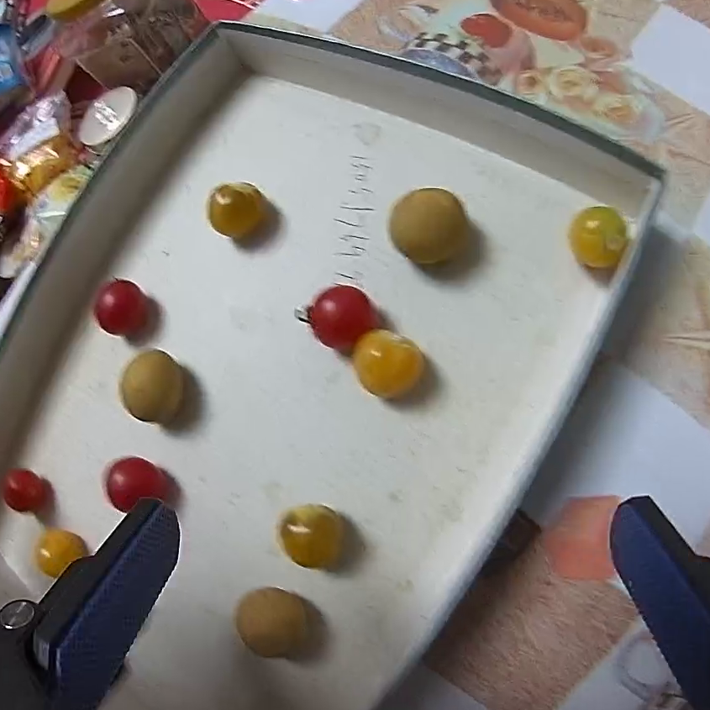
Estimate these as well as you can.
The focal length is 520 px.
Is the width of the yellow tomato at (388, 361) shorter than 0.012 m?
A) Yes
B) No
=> B
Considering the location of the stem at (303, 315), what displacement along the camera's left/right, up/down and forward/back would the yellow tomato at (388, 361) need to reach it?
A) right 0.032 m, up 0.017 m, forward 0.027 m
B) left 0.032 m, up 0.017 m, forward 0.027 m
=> B
